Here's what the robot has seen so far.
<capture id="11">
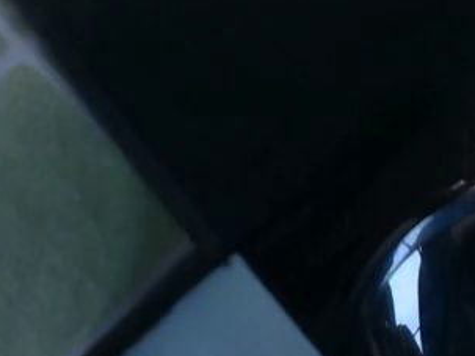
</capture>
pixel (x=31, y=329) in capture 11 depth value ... 126 millimeters.
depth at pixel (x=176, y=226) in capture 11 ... 148 millimeters.
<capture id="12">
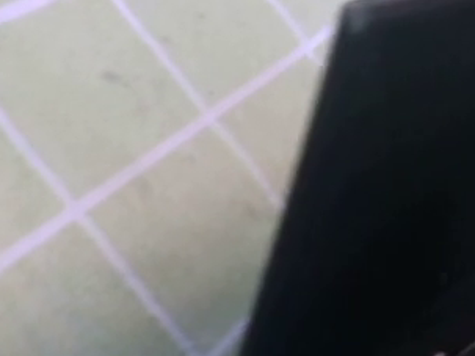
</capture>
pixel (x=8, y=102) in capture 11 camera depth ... 144 millimeters.
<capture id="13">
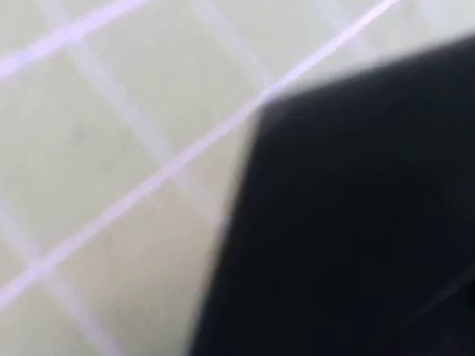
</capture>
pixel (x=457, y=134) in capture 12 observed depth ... 147 millimeters.
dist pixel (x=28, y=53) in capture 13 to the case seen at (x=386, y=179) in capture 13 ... 100 millimeters.
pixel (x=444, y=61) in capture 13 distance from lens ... 151 millimeters.
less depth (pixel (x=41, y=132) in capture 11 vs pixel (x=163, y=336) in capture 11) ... Pixel (x=163, y=336) in capture 11.
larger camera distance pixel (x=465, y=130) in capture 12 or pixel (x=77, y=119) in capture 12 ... Pixel (x=77, y=119) in capture 12.
